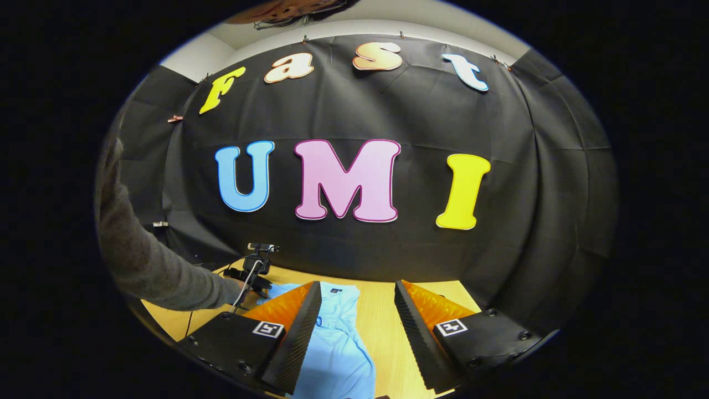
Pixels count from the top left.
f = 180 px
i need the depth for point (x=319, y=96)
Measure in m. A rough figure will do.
0.55 m.
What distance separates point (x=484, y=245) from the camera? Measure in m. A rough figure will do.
0.57 m.
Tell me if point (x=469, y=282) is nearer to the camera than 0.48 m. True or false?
False.
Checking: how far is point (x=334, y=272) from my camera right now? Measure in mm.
714 mm.
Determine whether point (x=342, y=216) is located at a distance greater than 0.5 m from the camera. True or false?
True.
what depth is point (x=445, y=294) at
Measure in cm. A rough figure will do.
55 cm.
